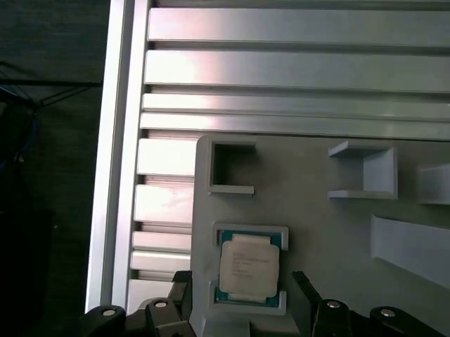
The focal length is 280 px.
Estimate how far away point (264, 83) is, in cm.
23.8
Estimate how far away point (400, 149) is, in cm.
22.1
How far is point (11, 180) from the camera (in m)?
1.08
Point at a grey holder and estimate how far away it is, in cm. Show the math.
Location: (433, 178)
Edge pixels: (433, 166), (433, 203)
Span in pixels = 203 - 166 = 37 px
Physical span: about 2.8 cm
Distance from the camera = focal length * physical span / span in pixels = 280 * 2.8 / 37 = 21.2 cm
